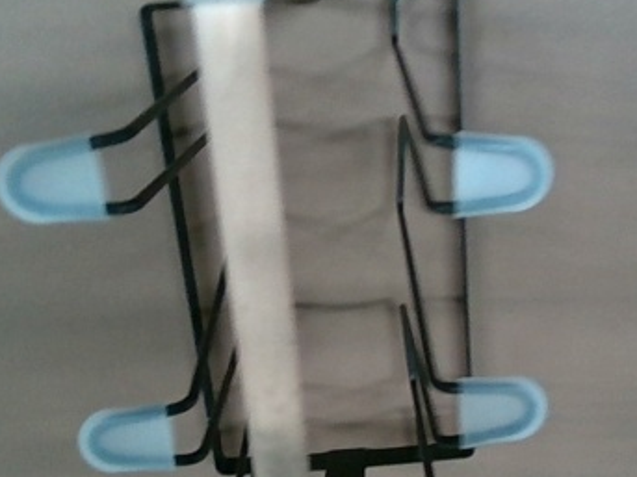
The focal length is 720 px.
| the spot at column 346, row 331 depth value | 35.3 centimeters |
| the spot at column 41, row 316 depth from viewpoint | 36.2 centimeters |
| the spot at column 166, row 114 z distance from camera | 32.5 centimeters |
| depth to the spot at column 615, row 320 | 34.1 centimeters |
